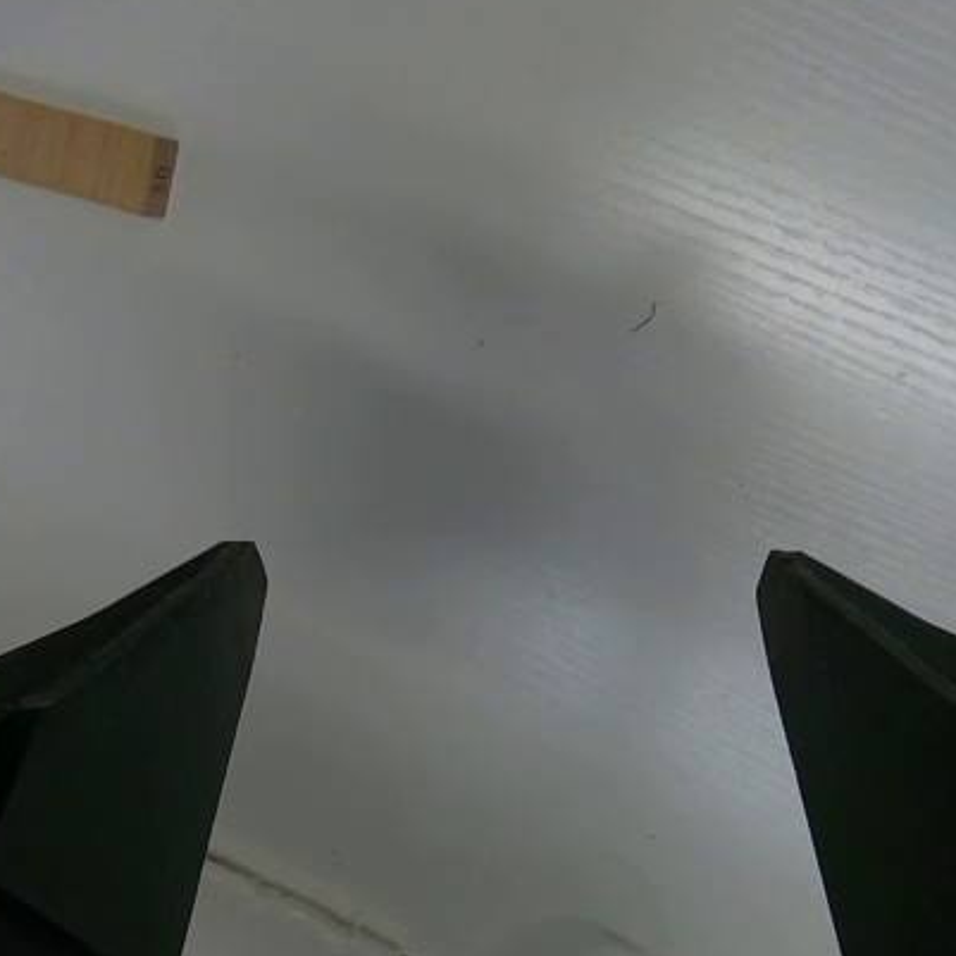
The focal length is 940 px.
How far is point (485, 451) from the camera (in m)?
0.29
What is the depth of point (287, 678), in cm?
31.6
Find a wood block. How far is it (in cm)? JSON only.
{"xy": [3, 134], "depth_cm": 28.5}
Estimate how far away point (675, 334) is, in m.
0.28
